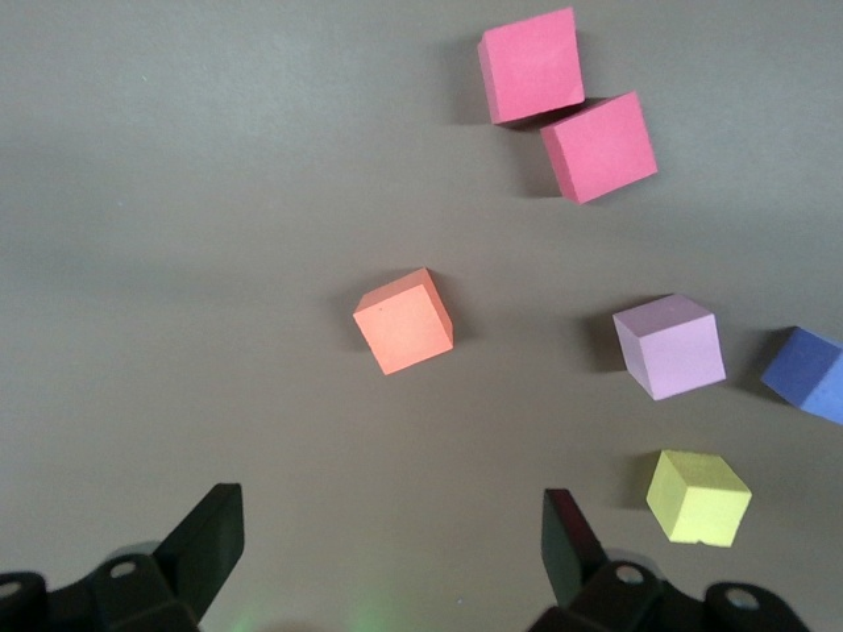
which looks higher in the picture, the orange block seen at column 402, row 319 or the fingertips The orange block seen at column 402, row 319 is higher in the picture.
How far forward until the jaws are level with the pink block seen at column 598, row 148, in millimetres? I'd say 213 millimetres.
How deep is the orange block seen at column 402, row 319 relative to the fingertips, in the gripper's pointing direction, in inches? 10 inches ahead.
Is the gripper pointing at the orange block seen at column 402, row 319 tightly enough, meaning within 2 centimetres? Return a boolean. False
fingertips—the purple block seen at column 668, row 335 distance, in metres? 0.32 metres in a straight line.
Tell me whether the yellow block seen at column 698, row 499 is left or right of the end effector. My answer: right.
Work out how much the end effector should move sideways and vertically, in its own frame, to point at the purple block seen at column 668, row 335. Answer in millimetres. You'd move 203 millimetres to the right and 30 millimetres up.
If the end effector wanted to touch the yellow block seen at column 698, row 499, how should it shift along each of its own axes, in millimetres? The fingertips will meet the yellow block seen at column 698, row 499 after a gripper-frame move of 258 millimetres to the right, 125 millimetres down and 286 millimetres forward.
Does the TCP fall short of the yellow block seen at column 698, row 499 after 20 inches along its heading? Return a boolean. False
